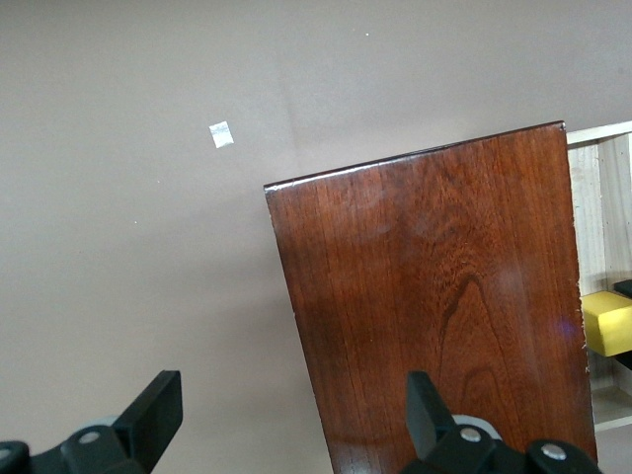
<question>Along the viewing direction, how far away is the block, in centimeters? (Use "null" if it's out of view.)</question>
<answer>The estimated depth of the block from the camera is 39.4 centimetres.</answer>
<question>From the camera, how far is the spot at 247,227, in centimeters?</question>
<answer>Along the camera's viewing axis, the spot at 247,227 is 52.6 centimetres out.</answer>
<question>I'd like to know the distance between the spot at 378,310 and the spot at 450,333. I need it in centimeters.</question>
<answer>The distance from the spot at 378,310 to the spot at 450,333 is 7.0 centimetres.</answer>
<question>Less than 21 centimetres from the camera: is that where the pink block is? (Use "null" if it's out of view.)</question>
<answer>null</answer>
